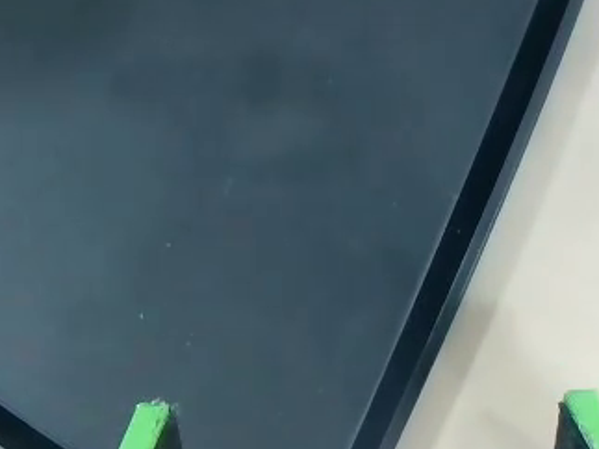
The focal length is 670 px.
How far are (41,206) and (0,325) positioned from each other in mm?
56

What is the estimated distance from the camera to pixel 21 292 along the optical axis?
26.6cm

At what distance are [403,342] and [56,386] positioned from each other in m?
0.144

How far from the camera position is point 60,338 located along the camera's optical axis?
10.27 inches

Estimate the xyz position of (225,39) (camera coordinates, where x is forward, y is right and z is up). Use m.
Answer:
(0.242, -0.028, 0.068)

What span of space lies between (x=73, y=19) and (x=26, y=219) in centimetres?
8.5

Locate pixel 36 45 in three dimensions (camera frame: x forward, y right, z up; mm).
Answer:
(266, -114, 76)

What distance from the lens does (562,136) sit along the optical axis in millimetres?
211

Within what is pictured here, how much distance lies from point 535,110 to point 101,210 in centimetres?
16.4

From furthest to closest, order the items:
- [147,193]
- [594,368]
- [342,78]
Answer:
[147,193], [342,78], [594,368]

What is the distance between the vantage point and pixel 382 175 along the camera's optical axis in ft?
0.738

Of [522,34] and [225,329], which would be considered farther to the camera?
[225,329]

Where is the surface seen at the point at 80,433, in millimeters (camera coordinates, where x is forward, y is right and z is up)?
(258, -91, -85)

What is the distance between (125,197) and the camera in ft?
0.828

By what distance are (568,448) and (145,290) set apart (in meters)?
0.171

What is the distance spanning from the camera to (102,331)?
0.255 metres

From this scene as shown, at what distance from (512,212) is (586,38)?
0.066 meters

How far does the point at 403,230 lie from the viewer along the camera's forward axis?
0.223 meters

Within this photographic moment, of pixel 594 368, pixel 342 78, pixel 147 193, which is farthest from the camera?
pixel 147 193

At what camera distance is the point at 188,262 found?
244mm

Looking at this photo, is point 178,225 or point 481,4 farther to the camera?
point 178,225

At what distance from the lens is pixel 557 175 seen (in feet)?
0.695

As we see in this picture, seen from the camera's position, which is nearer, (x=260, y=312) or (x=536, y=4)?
(x=536, y=4)
